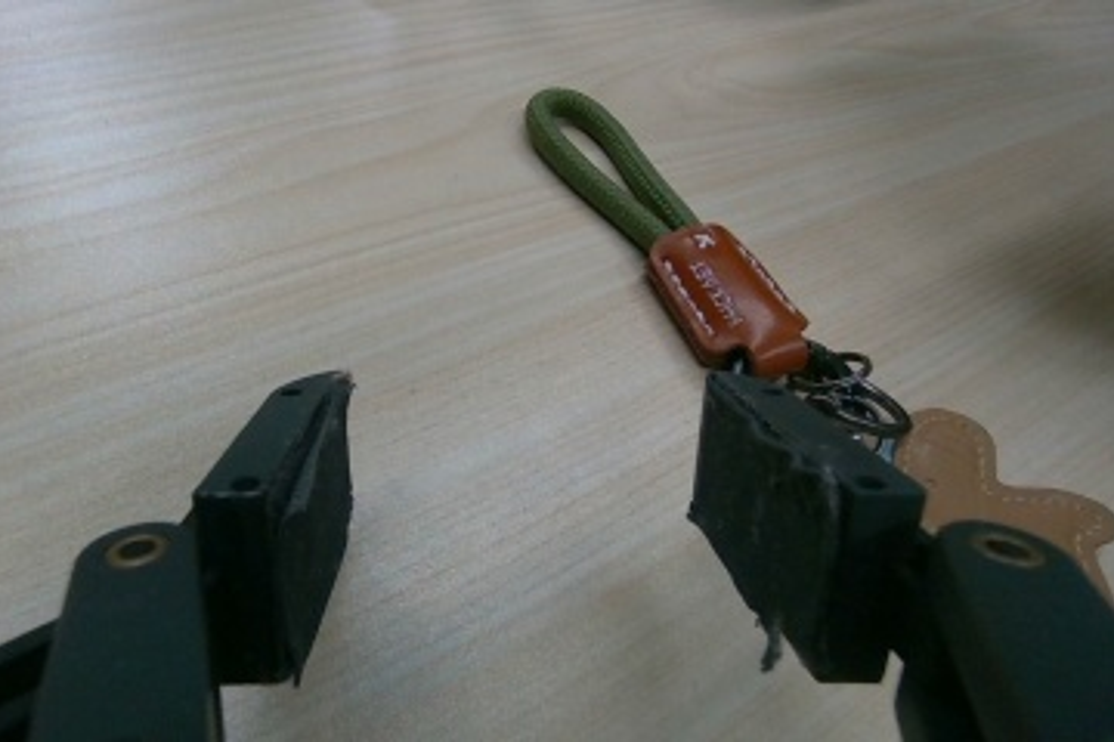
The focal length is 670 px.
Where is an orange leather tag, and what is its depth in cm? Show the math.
Position in the image: (731, 310)
Opposite edges: (668, 236), (781, 375)
Size in pixels = √((781 − 668)² + (375 − 236)²) = 179 px
Actual size ≈ 4.1 cm
Distance = focal length × actual size / size in pixels = 670 × 4.1 / 179 = 15.3 cm
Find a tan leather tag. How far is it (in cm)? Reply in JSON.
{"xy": [945, 449], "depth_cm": 14.0}
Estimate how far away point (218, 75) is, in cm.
18.5
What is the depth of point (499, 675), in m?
0.104
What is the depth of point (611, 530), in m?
0.122
